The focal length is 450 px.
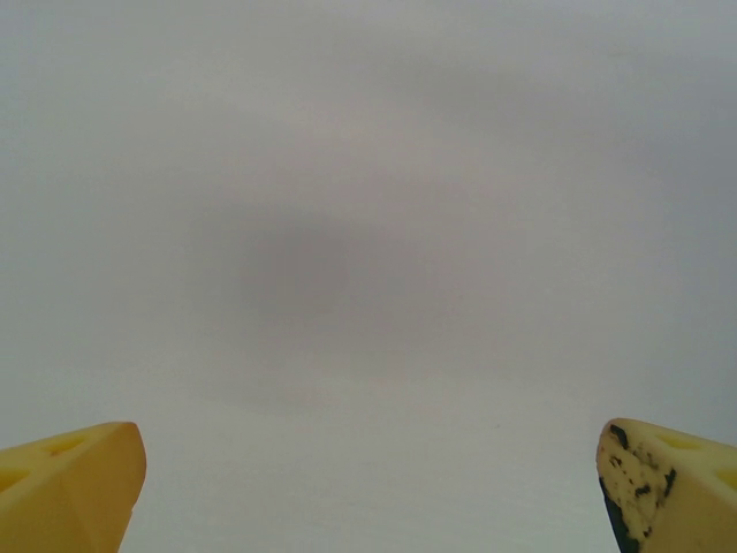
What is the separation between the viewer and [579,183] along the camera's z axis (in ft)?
0.81

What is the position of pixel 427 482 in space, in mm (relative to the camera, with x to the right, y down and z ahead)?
(27, 87, 191)

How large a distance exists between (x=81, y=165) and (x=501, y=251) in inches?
8.19

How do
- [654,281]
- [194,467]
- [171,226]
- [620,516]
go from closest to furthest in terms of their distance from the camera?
[620,516]
[194,467]
[171,226]
[654,281]

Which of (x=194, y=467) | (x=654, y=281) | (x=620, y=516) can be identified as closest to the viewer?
(x=620, y=516)

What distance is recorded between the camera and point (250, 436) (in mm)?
187

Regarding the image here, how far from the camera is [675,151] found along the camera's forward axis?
0.26 metres

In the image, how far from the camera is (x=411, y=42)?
0.853 feet

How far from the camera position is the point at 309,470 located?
0.610 ft

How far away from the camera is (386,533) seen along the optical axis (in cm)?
18.3

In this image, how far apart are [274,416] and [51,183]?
149 mm

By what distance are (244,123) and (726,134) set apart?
28.3 cm

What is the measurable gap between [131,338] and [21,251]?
63 mm

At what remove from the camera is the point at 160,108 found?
226 millimetres

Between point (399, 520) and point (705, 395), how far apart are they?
162 mm

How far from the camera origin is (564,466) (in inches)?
7.89

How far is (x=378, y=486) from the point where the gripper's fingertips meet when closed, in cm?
10.9

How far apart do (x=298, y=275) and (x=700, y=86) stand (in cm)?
27.7

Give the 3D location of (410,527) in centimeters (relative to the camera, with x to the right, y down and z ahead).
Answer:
(1.9, 10.3, 18.5)

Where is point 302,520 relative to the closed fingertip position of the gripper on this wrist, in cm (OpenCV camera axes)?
(-2.7, 6.3, 8.7)

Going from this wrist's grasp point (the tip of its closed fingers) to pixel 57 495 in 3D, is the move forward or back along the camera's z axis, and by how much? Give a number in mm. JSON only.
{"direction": "back", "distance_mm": 21}

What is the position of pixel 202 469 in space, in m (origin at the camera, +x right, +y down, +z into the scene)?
(-0.065, 0.078, 0.181)

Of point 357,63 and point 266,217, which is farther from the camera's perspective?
point 357,63

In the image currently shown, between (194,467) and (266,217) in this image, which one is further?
(266,217)

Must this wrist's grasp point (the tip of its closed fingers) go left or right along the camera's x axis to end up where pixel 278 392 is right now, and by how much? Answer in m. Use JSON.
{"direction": "left", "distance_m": 0.039}

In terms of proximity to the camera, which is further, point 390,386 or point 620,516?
point 390,386

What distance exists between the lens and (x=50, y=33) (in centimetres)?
23.1
